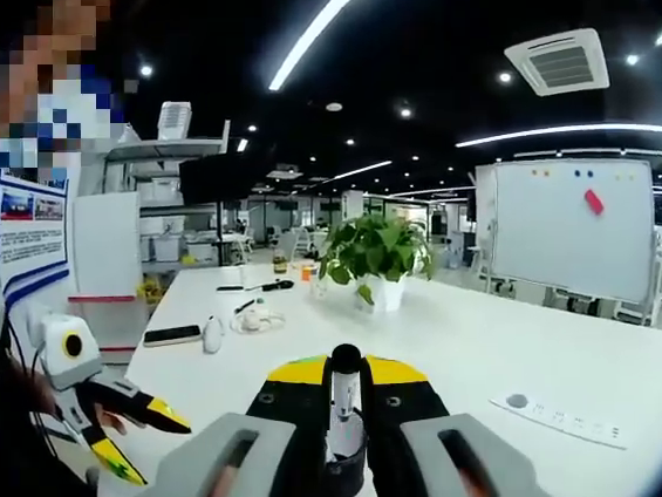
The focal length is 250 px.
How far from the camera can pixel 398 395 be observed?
71mm

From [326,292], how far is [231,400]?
2.096 ft

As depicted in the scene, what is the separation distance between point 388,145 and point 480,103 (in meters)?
2.14

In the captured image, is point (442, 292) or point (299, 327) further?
point (442, 292)

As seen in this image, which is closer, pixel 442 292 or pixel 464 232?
pixel 442 292

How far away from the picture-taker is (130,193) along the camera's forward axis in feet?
4.97

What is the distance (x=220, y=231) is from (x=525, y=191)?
2.01 m

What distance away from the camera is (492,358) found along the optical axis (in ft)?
1.36

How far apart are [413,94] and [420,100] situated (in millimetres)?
177

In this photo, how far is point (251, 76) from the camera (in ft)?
7.67

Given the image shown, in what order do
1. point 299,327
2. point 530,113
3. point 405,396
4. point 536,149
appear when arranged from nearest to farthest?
point 405,396 → point 299,327 → point 530,113 → point 536,149

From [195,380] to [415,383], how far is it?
44.7cm

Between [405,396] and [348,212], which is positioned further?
[348,212]

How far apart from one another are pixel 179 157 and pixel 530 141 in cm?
522.2

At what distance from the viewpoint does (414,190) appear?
4760 millimetres

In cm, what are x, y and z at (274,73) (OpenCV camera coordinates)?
(-59.6, -181.9, 205.9)

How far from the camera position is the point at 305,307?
2.715 feet

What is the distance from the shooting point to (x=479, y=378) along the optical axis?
35.8 centimetres

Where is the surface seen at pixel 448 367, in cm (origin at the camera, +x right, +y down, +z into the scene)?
(23.3, 23.9, 41.6)

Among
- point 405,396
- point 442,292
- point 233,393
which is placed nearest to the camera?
point 405,396

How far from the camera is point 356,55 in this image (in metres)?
1.98

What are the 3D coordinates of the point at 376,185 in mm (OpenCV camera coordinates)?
(925, -1274, 4873)

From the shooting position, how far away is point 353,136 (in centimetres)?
411.2
